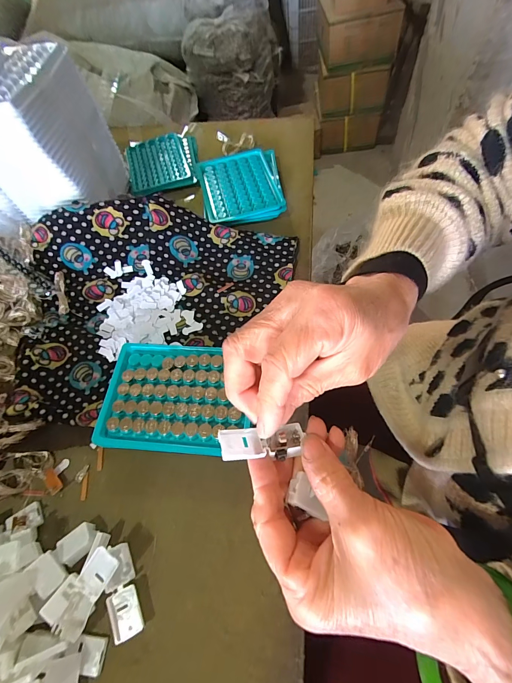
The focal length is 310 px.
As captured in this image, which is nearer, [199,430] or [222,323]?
[199,430]

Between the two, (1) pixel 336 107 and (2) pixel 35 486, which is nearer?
(2) pixel 35 486

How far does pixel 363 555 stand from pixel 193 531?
0.147 metres

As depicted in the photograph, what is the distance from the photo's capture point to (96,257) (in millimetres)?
351

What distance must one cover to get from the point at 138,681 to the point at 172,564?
2.58 inches

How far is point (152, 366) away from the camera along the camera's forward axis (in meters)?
0.296

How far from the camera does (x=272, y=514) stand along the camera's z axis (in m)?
0.175

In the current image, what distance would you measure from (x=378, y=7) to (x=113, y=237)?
199.4cm

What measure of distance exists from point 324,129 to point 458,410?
1.702 meters

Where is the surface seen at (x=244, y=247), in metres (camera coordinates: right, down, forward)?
(-0.013, -0.109, 0.365)

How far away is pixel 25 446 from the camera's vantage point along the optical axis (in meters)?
0.279

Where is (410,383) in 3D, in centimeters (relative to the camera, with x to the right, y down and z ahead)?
(18.7, 5.1, 38.2)

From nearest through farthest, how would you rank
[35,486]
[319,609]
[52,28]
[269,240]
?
1. [319,609]
2. [35,486]
3. [269,240]
4. [52,28]

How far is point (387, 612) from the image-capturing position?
0.141 meters

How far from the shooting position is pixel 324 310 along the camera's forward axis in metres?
0.159

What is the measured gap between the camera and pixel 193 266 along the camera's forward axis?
1.185 ft

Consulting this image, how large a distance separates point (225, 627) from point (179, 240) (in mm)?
350

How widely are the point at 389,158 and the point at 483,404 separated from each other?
5.967 feet

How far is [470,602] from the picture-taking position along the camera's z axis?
0.137 metres

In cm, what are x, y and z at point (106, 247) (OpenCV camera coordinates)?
(-16.6, -10.4, 34.9)

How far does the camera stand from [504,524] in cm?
23.8

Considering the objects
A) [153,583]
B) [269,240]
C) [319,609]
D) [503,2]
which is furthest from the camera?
[503,2]
